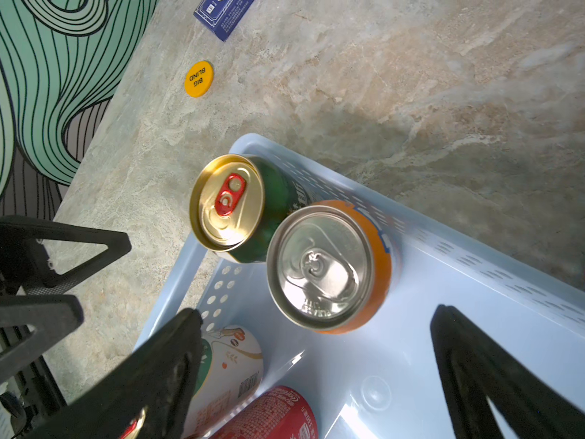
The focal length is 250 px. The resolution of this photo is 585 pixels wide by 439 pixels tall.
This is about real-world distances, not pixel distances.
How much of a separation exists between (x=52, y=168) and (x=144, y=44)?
0.874 feet

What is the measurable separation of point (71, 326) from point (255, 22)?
37.3cm

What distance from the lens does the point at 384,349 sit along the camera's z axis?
7.51 inches

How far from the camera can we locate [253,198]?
0.14 metres

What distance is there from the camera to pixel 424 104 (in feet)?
0.71

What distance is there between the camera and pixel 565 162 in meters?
0.16

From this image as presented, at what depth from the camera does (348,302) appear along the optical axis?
10.6cm

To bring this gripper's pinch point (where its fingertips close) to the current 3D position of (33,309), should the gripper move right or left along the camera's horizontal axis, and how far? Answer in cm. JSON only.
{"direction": "left", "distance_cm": 13.0}

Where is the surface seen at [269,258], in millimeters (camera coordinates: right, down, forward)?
(-11, 18, 126)

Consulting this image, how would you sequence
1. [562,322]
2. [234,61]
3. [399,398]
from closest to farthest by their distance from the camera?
[562,322], [399,398], [234,61]

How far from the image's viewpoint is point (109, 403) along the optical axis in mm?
61

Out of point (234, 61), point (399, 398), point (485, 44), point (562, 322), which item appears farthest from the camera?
point (234, 61)

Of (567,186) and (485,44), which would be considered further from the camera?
(485,44)

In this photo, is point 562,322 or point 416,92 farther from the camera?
point 416,92

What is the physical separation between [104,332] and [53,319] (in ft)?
0.88

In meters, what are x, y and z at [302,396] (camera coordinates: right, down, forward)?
(0.010, 0.141, 0.212)

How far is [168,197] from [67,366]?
0.26 meters

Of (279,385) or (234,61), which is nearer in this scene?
(279,385)

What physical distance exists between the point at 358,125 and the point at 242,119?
0.491 ft

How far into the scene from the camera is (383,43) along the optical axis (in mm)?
249

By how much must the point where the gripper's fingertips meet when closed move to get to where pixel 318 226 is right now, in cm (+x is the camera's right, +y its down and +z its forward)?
(0.4, -4.6, 2.2)

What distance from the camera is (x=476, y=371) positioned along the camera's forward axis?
67mm

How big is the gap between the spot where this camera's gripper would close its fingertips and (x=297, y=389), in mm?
149

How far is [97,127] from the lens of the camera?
0.50m

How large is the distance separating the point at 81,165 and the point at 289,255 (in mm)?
534

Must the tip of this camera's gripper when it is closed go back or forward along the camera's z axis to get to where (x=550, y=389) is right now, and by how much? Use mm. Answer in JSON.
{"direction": "back", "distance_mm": 45}

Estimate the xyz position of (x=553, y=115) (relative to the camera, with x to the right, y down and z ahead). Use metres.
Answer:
(0.201, -0.075, 0.173)
